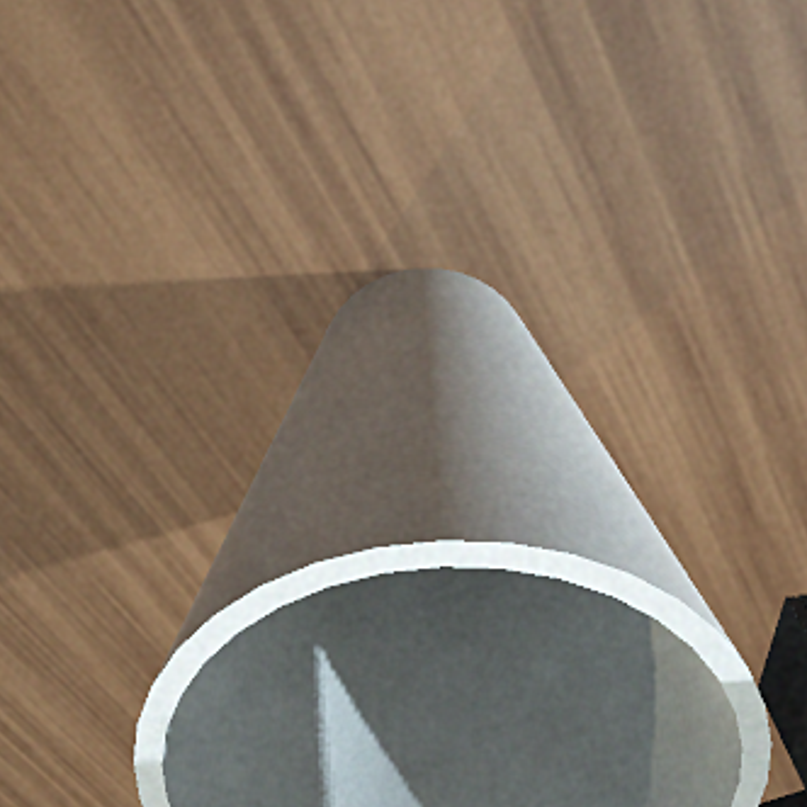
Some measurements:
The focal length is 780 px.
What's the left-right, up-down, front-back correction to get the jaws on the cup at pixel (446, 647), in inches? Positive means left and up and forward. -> -0.7, -1.4, +1.3
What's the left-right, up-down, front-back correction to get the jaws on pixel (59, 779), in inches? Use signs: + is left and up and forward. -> +3.8, -6.1, +3.4
